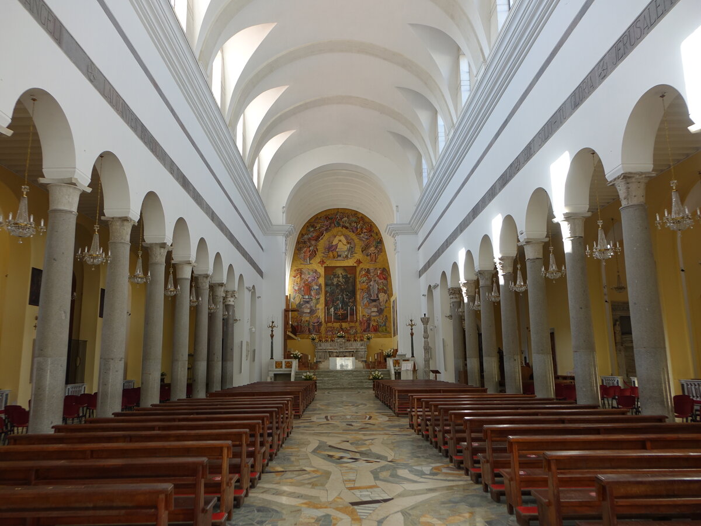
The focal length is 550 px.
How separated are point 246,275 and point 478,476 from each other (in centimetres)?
1696

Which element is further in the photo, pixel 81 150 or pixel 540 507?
pixel 81 150

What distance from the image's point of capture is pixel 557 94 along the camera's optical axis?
1014cm

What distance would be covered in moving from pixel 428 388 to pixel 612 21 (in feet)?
28.1

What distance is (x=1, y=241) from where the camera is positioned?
13.6 m

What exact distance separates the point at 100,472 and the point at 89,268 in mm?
13889

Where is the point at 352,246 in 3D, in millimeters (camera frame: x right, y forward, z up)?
(138, 37031, 1122)

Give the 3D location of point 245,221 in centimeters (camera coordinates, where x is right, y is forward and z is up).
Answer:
(-417, 2175, 163)

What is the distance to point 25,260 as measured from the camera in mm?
13461

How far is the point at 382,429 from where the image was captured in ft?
36.7

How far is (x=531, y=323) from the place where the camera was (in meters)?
11.9

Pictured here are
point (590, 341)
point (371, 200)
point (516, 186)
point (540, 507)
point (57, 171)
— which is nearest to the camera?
point (540, 507)

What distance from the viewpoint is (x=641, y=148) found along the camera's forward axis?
7.89 m

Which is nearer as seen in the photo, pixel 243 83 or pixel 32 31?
pixel 32 31

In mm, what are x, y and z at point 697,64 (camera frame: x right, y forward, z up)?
(3939, 6246, 2254)

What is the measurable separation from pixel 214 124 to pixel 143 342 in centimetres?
668

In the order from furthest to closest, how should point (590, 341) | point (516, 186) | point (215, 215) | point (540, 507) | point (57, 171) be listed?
point (215, 215) > point (516, 186) > point (590, 341) > point (57, 171) > point (540, 507)

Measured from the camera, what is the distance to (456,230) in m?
18.6

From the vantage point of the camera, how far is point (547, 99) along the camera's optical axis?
34.8 ft

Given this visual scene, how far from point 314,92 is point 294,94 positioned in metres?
1.08

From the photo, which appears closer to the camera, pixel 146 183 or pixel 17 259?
pixel 146 183

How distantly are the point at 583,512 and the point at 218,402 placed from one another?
7086 mm

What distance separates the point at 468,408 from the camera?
816cm
